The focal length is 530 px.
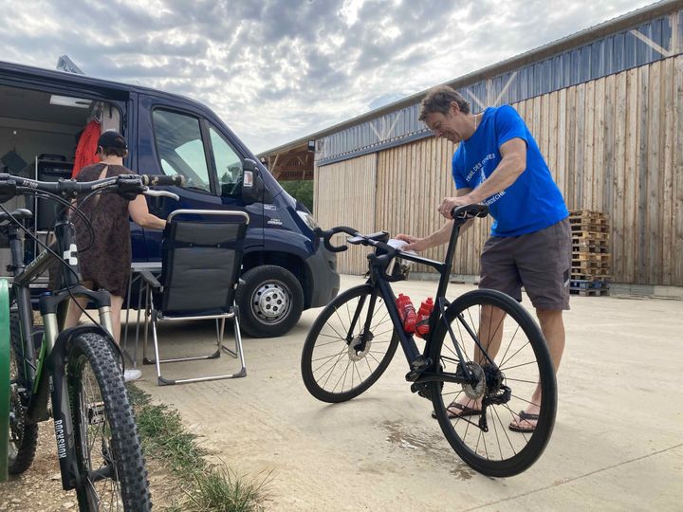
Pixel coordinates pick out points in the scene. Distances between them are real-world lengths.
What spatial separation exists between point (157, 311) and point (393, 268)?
189cm

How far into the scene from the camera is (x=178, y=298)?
3.85m

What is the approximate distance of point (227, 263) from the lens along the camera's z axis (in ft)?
13.0

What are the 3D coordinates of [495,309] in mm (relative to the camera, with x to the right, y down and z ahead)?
(682, 237, 2359)

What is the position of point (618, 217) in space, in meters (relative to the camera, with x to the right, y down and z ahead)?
(5.46, -0.76, 10.54)

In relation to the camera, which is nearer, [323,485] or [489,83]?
[323,485]

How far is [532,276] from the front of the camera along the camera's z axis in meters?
2.75

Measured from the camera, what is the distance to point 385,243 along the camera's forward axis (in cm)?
284

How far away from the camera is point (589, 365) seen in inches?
165

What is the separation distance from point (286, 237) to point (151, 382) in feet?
6.65

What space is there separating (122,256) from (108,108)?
2017 millimetres

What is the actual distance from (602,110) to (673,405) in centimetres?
923

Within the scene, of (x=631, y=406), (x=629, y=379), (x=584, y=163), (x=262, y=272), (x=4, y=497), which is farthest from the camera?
(x=584, y=163)

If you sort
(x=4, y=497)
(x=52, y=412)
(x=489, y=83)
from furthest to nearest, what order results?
1. (x=489, y=83)
2. (x=4, y=497)
3. (x=52, y=412)

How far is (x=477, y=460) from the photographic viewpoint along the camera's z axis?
2.24 metres

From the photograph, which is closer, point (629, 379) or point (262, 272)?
point (629, 379)

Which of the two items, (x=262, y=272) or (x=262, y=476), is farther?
(x=262, y=272)

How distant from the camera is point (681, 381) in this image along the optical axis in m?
3.72

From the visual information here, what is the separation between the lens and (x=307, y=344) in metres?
3.04

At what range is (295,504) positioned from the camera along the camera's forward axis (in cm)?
194

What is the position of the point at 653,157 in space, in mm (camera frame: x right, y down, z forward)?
(5848, -1842, 10008)

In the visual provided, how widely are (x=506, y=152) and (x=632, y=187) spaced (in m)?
9.11

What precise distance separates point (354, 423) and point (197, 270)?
5.57 feet
